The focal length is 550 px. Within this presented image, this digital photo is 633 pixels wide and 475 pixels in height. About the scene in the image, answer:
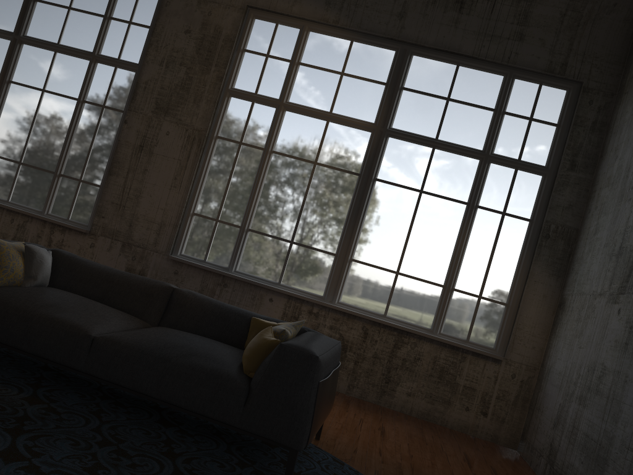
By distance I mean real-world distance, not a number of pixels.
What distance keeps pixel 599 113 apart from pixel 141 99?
5.66 m

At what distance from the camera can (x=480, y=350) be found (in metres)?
6.31

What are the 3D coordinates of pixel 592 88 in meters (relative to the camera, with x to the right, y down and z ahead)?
(3.24, -1.96, 6.44)

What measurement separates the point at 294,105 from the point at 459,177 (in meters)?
2.25

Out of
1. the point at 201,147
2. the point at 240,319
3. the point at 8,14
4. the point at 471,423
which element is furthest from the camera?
the point at 8,14

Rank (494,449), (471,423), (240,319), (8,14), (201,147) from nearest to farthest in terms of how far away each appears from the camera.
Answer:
(240,319)
(494,449)
(471,423)
(201,147)
(8,14)

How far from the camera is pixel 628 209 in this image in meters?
5.07

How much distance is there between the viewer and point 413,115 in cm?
676

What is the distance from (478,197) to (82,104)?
530 cm

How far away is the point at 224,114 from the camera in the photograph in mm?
7070

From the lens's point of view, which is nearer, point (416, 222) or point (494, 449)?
point (494, 449)

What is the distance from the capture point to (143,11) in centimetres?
734

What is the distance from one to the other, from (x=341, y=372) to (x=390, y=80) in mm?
3631

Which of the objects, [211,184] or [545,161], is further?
[211,184]

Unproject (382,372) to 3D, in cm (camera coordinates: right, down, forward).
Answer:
(78, 139, 651)

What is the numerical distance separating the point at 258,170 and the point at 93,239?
7.65 ft

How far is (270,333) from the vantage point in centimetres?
358

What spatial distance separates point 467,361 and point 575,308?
4.40 ft

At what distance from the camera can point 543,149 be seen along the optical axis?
6532mm

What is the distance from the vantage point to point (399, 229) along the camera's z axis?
6683mm

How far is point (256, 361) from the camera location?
11.3ft

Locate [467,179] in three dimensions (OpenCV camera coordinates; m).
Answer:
(1.83, -0.92, 6.62)

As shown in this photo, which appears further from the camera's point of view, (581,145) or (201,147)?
(201,147)
